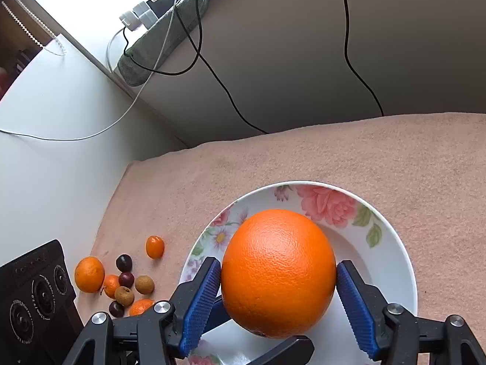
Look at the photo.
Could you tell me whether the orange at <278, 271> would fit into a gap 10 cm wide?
Yes
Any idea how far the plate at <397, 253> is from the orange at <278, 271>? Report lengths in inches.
2.7 in or so.
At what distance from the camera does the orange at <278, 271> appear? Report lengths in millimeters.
About 99 mm.
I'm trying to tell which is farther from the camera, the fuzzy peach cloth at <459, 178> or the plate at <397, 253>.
I'd go with the fuzzy peach cloth.
